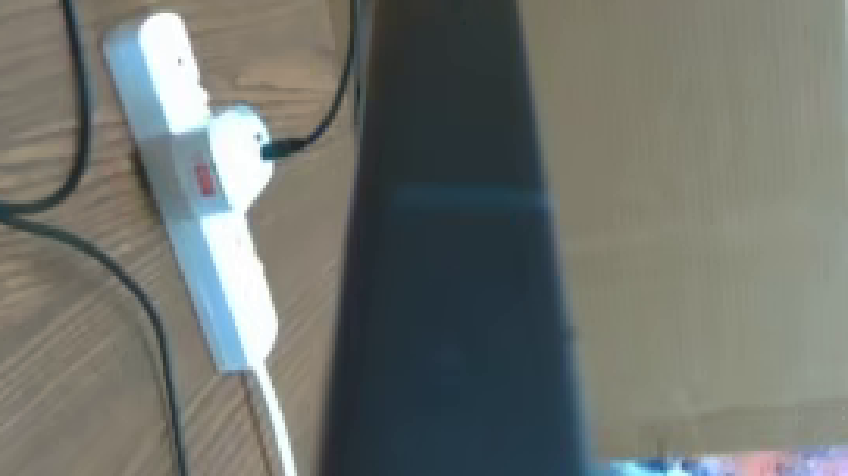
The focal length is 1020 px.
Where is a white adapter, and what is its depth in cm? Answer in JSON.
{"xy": [211, 170], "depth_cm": 53.9}
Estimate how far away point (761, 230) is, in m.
0.880
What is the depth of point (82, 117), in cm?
50.6
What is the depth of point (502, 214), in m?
0.072
